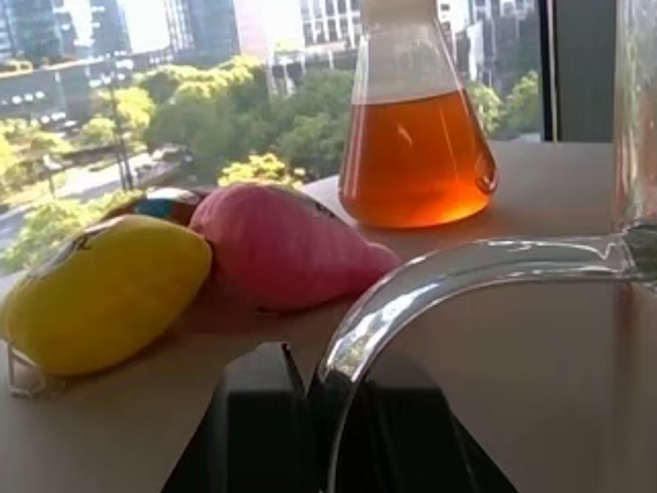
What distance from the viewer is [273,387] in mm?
79

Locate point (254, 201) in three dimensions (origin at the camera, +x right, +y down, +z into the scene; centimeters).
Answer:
(-3.3, -2.1, 37.5)

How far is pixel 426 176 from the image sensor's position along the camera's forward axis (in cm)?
48.1

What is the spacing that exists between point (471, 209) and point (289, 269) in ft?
0.537

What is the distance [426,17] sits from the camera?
0.477 m

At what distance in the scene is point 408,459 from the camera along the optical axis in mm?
71

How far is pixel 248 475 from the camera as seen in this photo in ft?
0.223

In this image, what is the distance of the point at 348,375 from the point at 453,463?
0.017m

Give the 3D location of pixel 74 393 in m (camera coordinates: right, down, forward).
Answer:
(-0.105, 0.062, 0.326)

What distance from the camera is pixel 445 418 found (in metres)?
0.076

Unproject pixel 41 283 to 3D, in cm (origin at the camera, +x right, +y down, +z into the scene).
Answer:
(-12.0, 1.5, 33.2)

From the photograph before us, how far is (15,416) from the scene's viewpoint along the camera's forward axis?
31.2 cm

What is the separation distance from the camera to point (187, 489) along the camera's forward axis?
0.070m

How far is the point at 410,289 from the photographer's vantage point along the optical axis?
0.299 ft
